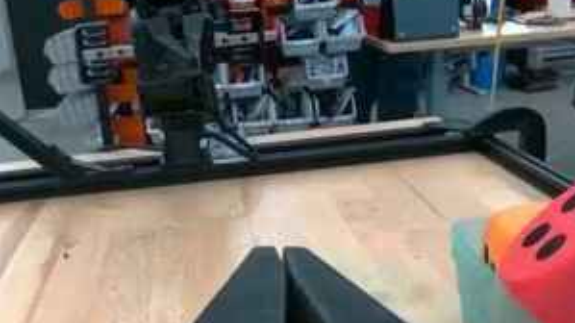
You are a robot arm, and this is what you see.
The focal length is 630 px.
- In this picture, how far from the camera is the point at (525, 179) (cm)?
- 69.5 cm.
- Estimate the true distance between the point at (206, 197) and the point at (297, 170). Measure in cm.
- 12.7 cm.
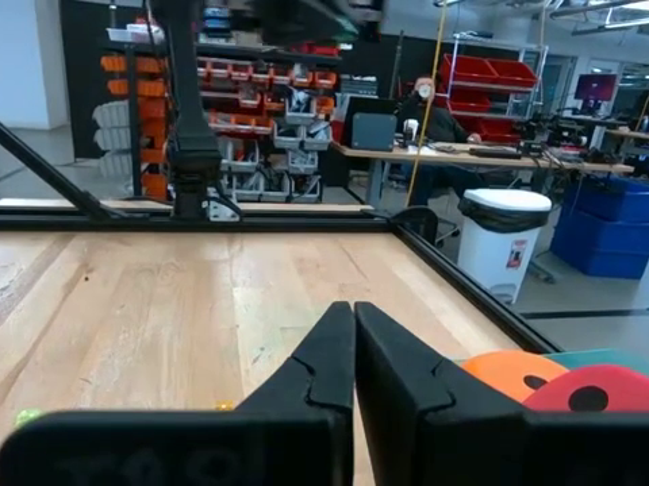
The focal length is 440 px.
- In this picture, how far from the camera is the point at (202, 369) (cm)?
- 39.3 cm.
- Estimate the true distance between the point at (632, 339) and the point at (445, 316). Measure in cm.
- 217.8 cm.
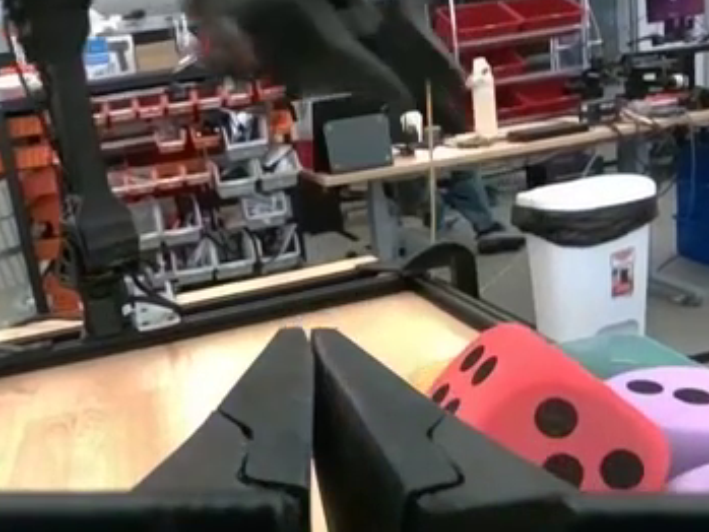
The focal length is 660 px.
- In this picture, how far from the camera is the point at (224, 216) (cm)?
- 229.6 cm.
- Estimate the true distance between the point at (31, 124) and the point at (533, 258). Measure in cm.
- 182.3 cm.
